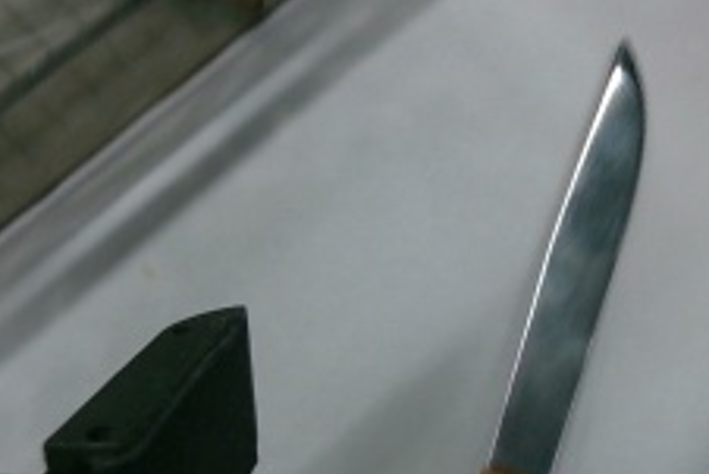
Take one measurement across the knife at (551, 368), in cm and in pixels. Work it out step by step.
Actual span ≈ 1.3 cm
Edge pixels: (517, 358), (577, 376)
Apparent span = √((577 − 517)² + (376 − 358)²) = 63 px
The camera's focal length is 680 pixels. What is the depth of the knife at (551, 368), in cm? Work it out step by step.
Depth = focal length × actual span / apparent span = 680 × 1.3 / 63 = 14.0 cm
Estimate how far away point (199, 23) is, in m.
0.153
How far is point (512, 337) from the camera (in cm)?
14.9
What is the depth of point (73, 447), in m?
0.064
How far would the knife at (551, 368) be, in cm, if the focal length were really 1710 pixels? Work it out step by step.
Depth = focal length × actual span / apparent span = 1710 × 1.3 / 63 = 35.3 cm
